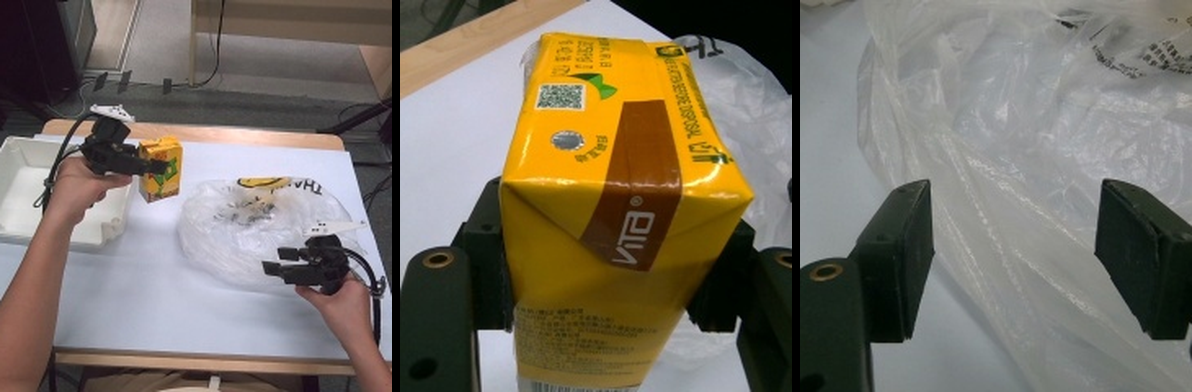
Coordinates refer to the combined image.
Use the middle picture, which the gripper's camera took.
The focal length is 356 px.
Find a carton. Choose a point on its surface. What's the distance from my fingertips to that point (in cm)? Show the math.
Where the fingertips would meet: at (586, 202), depth ~ 11.2 cm
Carton: at (616, 213), depth ~ 6.3 cm
Ahead = object depth - fingertip depth = 6.3 - 11.2 = -4.9 cm
Right of the fingertips ~ 0.1 cm
Down from the fingertips ~ 0.1 cm
Total distance = sqrt(ahead**2 + right**2 + down**2) = sqrt((-4.9)**2 + 0.1**2 + 0.1**2) = 4.9 cm
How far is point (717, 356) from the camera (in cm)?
27.4
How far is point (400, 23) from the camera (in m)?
1.434
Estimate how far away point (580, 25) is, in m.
0.475
